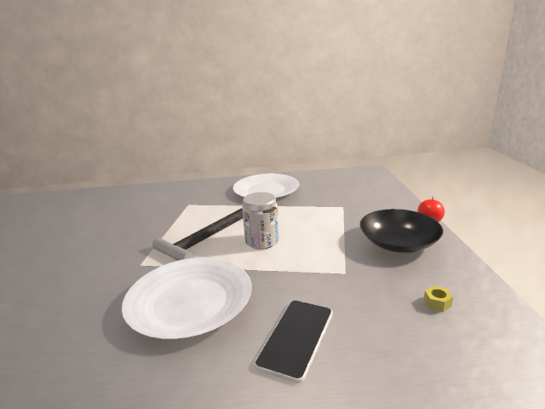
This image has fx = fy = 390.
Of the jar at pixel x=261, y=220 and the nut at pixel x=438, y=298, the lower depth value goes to the nut.
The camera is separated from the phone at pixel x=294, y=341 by 0.592 m.
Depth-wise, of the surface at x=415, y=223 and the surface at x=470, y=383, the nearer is the surface at x=470, y=383.
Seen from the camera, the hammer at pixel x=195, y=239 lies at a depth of 0.872 m.
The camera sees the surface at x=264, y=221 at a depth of 0.820 m.
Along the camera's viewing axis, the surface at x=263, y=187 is 1.163 m out.
